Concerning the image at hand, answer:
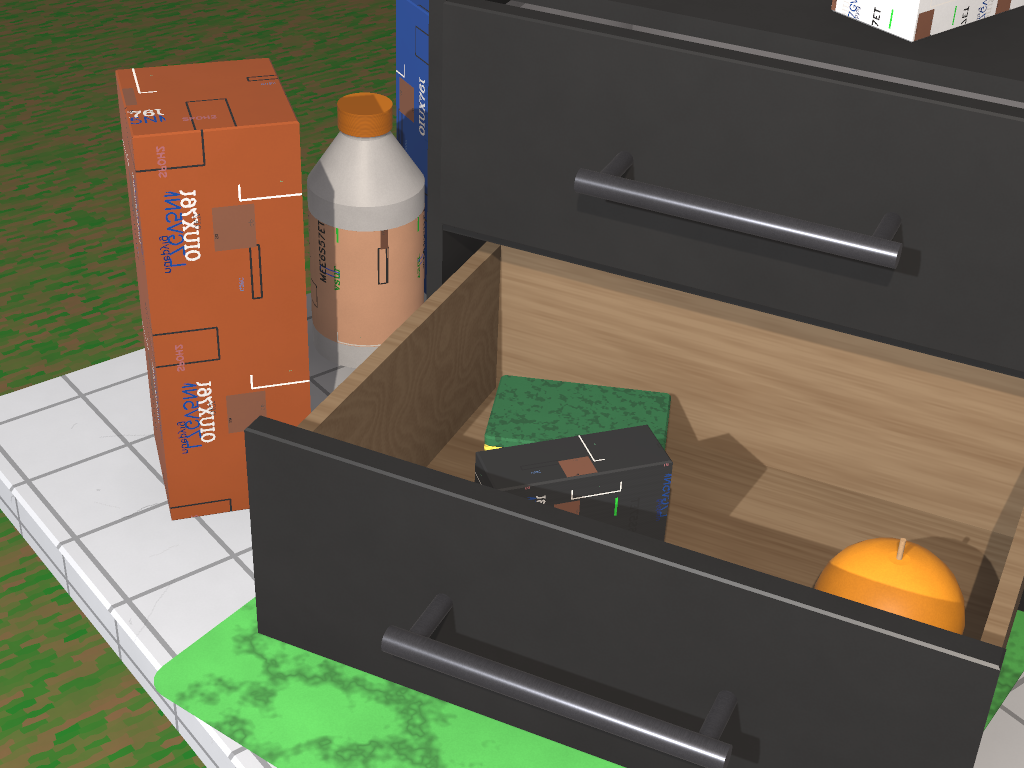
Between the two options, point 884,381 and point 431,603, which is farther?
point 884,381

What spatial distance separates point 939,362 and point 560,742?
26.2 cm

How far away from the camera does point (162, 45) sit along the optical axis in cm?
319.5

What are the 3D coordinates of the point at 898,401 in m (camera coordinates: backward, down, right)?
(-0.785, 0.009, 0.190)

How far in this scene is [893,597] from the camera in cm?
67.0

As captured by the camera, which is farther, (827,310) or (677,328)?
(677,328)

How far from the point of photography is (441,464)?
829 millimetres

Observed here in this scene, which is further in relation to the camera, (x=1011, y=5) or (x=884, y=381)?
(x=884, y=381)

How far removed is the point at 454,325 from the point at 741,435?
6.34 inches

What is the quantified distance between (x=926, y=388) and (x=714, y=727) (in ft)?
0.821

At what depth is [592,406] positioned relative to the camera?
2.687 feet

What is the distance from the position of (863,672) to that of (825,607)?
0.093ft

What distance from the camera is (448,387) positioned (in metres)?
0.826

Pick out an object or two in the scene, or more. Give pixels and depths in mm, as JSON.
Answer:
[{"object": "bottle", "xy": [364, 233], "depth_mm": 875}]

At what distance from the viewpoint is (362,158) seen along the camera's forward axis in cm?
86.6

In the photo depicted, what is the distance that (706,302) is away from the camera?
80.4 centimetres

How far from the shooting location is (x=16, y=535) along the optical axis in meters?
1.914

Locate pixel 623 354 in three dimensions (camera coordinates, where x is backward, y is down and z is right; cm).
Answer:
(-84.2, -1.6, 5.9)
